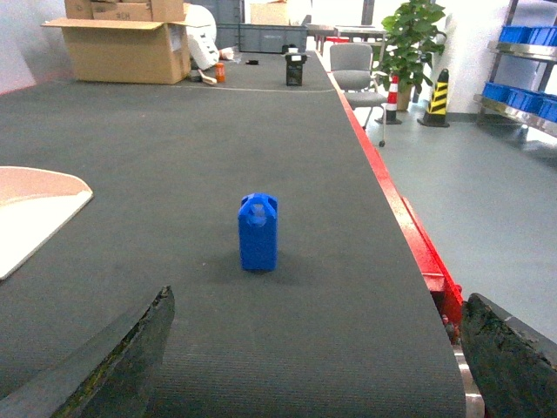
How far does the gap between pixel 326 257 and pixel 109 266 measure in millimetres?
292

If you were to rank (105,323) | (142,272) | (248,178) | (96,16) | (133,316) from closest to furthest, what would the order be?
(133,316) < (105,323) < (142,272) < (248,178) < (96,16)

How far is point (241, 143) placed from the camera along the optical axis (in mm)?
911

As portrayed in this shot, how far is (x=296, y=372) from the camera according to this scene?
342 mm

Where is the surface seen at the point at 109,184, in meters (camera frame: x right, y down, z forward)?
(-0.340, -0.062, 0.674)

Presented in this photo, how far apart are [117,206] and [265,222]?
316 mm

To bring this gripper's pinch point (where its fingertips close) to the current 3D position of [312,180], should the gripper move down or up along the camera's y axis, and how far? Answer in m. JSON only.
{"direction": "up", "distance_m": 0.096}

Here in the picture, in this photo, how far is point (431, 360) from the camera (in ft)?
1.153

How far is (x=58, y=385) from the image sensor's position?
6.2cm

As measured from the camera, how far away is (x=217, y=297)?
416 mm

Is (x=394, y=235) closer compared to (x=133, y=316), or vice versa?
(x=133, y=316)

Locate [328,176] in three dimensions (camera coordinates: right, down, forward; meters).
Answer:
(0.093, -0.085, 0.742)

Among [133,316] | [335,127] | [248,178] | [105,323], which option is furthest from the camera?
[335,127]

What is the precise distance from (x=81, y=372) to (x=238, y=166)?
2.379 feet

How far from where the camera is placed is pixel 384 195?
0.670 metres

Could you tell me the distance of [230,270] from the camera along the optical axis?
459 millimetres

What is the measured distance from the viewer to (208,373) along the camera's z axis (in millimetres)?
341

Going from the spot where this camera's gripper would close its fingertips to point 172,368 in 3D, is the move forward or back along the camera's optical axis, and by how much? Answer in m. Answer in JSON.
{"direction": "forward", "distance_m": 0.241}

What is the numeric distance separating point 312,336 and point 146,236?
29.7cm

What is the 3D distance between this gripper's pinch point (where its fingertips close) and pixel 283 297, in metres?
0.327

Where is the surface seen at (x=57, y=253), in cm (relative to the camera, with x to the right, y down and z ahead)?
(-31.3, 5.2, 47.8)

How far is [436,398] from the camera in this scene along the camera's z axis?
329 mm

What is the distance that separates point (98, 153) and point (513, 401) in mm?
903

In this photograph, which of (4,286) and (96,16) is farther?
(96,16)

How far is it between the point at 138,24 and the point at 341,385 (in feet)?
5.275

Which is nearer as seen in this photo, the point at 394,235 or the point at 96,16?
the point at 394,235

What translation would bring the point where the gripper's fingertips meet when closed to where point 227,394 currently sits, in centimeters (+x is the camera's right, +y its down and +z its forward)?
(-6.3, 14.8, 23.0)
